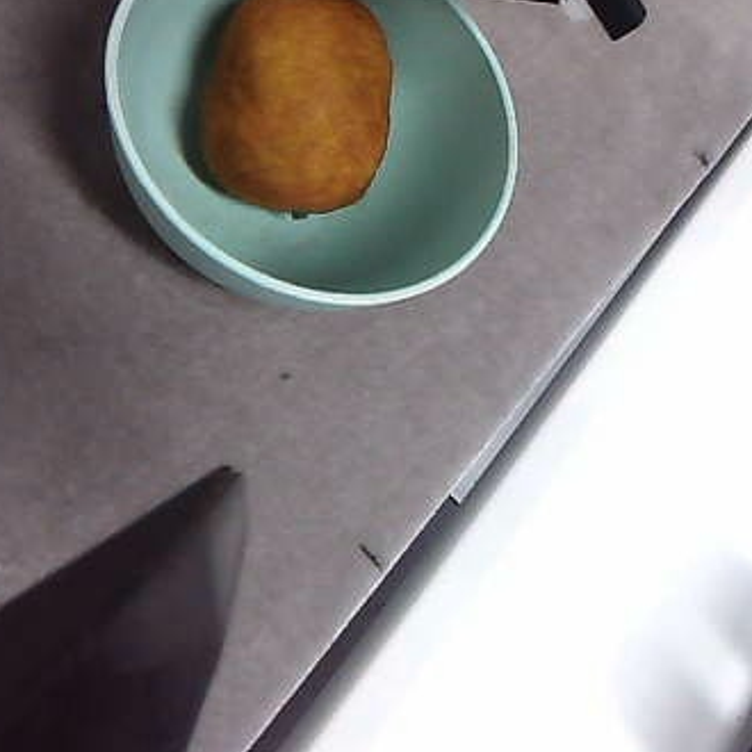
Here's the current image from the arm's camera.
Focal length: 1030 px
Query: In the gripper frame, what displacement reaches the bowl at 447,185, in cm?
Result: 3 cm left; 3 cm down; 21 cm forward
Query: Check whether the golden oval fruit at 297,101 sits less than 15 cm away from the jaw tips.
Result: no
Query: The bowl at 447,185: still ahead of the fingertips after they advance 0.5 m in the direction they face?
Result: no
